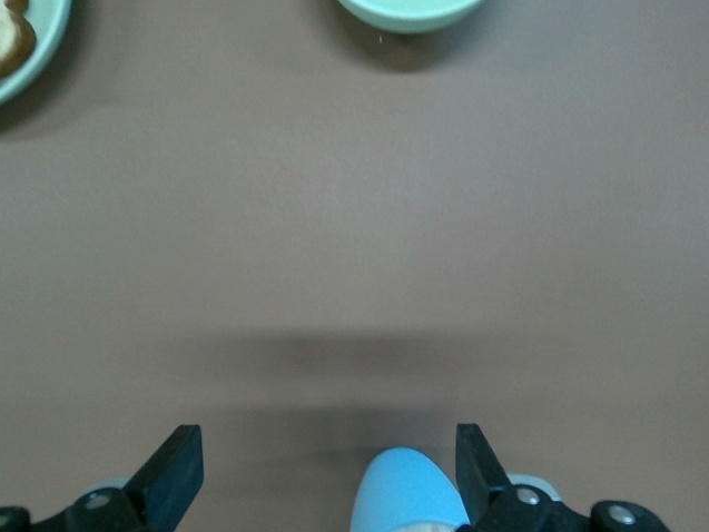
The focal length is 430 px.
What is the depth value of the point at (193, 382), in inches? 11.9 inches.
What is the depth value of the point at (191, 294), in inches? 11.9 inches.
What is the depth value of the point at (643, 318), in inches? 12.0 inches.
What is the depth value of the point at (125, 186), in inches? 11.8 inches.
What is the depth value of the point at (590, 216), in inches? 11.9 inches.
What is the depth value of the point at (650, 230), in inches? 11.9 inches.
